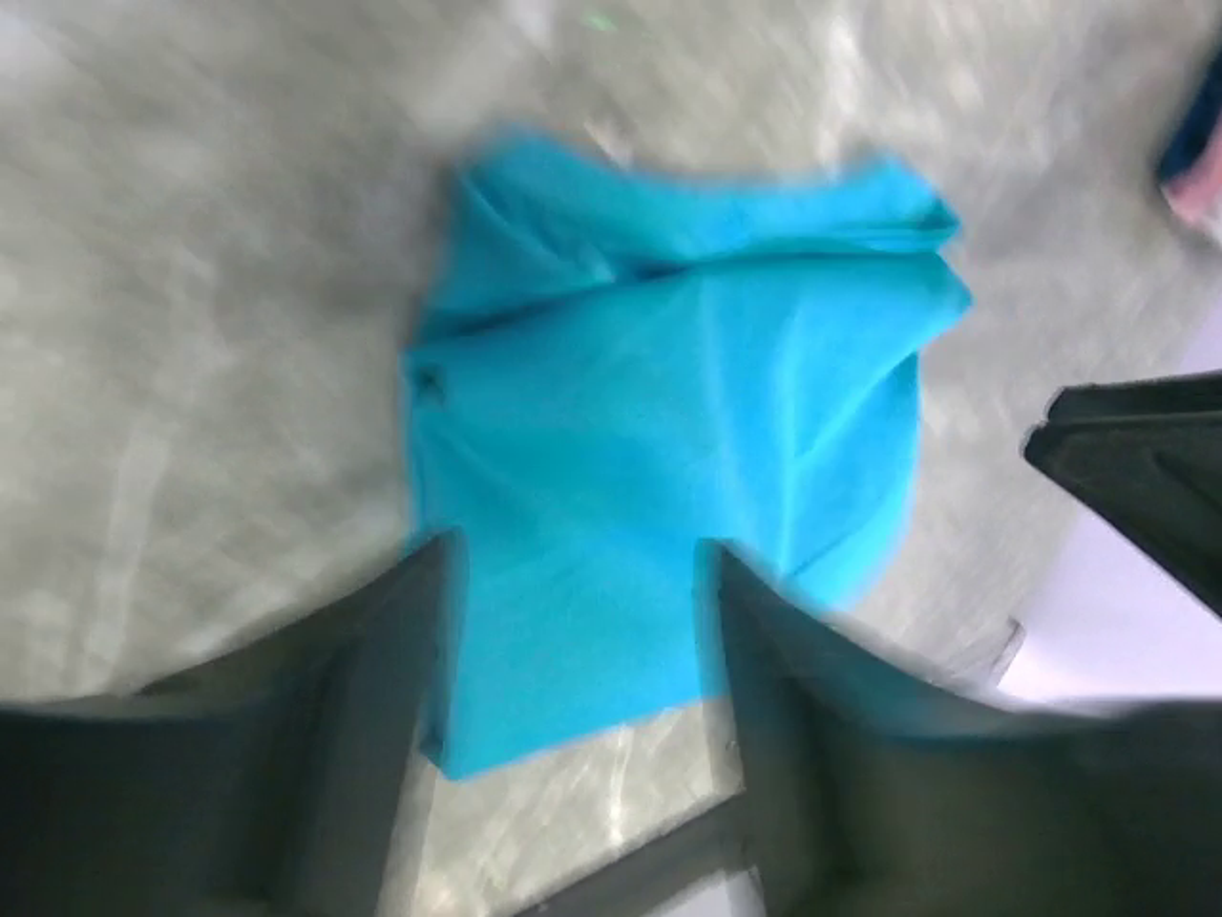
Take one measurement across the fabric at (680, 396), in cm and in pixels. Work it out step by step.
True size ≈ 18.0 cm
Opposite edges: (655, 712), (697, 182)
Apparent size = √((697 − 655)² + (712 − 182)²) = 532 px
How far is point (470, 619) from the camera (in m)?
0.216
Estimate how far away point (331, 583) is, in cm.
23.2
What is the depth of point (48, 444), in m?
0.166
